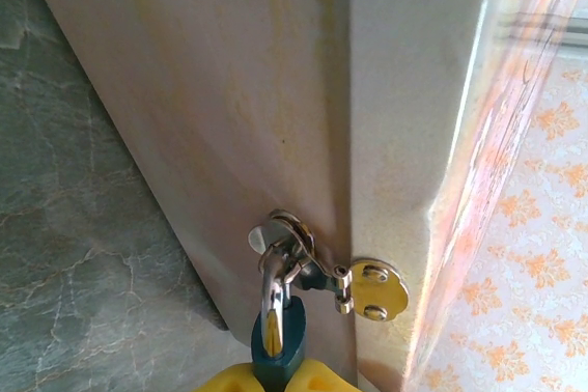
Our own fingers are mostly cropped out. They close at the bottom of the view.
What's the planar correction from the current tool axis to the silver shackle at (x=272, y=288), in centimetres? left 0.0 cm / up 2.9 cm
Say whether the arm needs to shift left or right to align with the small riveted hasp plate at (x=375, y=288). right
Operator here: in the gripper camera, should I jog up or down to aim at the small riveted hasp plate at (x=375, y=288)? up
